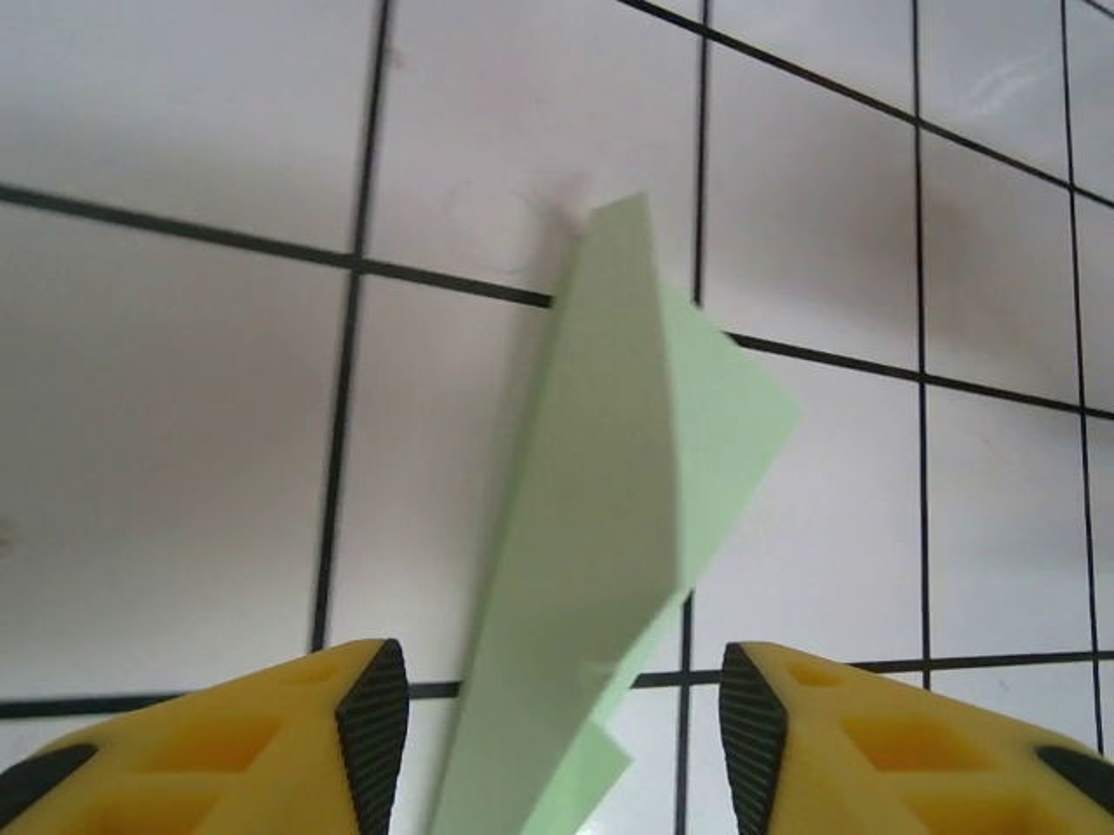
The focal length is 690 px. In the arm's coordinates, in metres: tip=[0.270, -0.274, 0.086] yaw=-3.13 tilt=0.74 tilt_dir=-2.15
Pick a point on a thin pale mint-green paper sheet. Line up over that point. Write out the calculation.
Thin pale mint-green paper sheet: at (655, 427)
Going straight down, the gripper lands at: (412, 604)
Offset right in the image ≈ 0.069 m
Offset up in the image ≈ 0.046 m
Image right, in the arm's axes = (cos(yaw), sin(yaw)) = (cos(-3.13), sin(-3.13)) = (-1.000, -0.012)
Image up, in the arm's axes = (-sin(yaw), cos(yaw)) = (0.012, -1.000)
Move = offset right · image right + offset up · image up = 0.069 · (-1.000, -0.012) + 0.046 · (0.012, -1.000) = (-0.068, -0.047) m
New position = tip + move = (0.270, -0.274) + (-0.068, -0.047) = (0.202, -0.321) m
Length of the move = √((-0.068)² + (-0.047)²) = 0.083 m
Lined up to begin with (within 0.02 m)? 0.083 ≥ 0.02, so no
